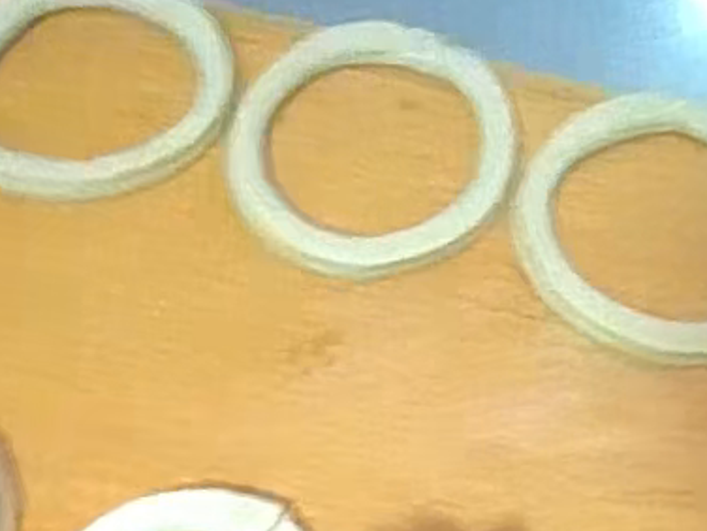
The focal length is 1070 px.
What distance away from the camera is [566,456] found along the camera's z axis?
0.478 metres

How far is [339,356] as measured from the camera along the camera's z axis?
50.2 cm

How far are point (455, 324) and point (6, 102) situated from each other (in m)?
0.271

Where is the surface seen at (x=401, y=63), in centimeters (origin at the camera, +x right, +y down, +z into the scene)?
(2.6, -10.9, 57.7)

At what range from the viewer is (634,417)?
1.593 ft

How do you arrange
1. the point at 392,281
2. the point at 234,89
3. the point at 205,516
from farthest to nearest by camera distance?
the point at 234,89 → the point at 392,281 → the point at 205,516

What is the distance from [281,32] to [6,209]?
17.5 cm

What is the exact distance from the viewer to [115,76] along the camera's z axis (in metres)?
0.583

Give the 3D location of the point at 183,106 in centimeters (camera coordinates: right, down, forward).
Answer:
(-9.0, -8.4, 57.3)

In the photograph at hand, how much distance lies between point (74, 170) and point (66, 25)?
0.308 feet

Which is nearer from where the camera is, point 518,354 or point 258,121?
point 518,354

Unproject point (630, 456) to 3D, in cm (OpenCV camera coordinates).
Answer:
(12.5, 8.6, 47.8)

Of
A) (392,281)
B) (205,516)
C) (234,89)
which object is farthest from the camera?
(234,89)

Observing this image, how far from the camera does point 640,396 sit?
1.604 ft

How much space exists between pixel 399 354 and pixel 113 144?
0.193 meters

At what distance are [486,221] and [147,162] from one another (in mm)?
178

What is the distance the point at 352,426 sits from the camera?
0.486 m

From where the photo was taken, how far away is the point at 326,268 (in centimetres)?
52.5

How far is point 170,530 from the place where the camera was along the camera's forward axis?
1.494 feet

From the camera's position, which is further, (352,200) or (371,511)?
(352,200)

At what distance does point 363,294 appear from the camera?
517 mm

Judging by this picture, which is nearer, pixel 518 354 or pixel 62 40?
pixel 518 354

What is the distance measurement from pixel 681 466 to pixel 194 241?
255 mm
